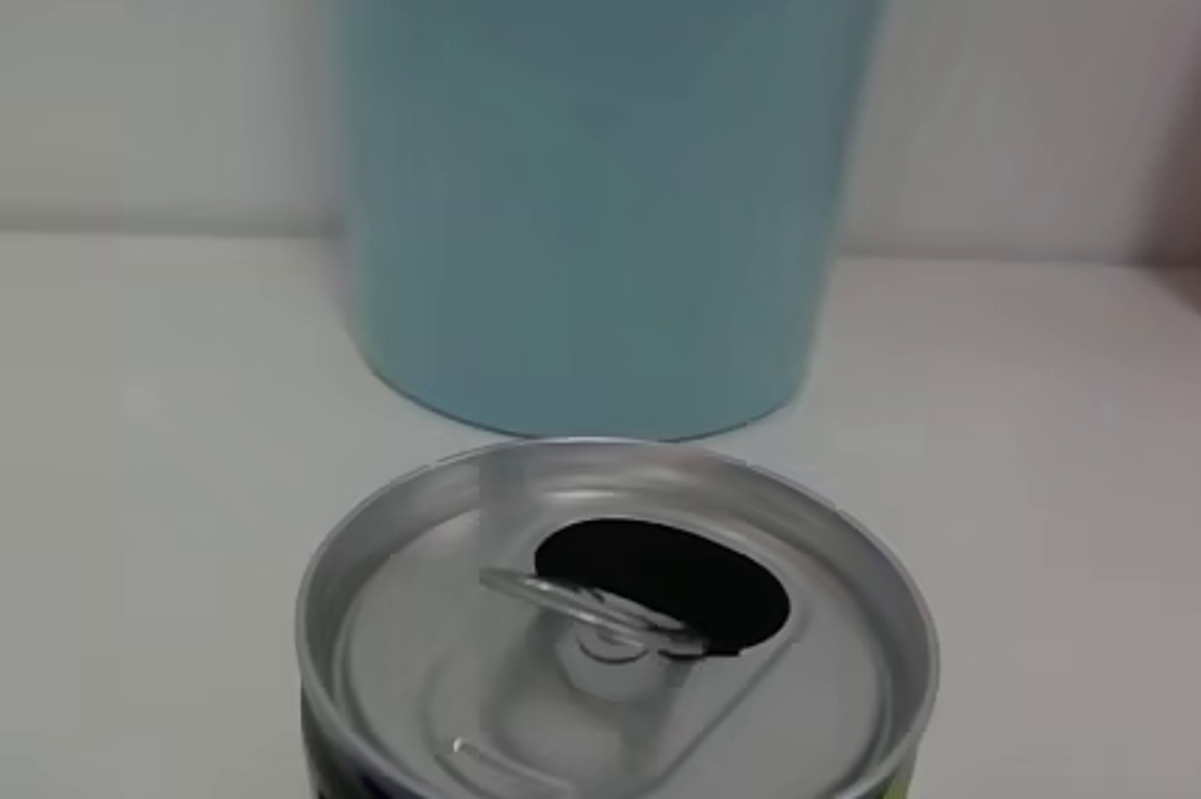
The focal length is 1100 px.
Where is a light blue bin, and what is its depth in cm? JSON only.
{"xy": [606, 18], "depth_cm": 24.4}
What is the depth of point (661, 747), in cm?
8.0
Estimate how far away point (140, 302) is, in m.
0.374
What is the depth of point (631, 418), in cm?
30.4
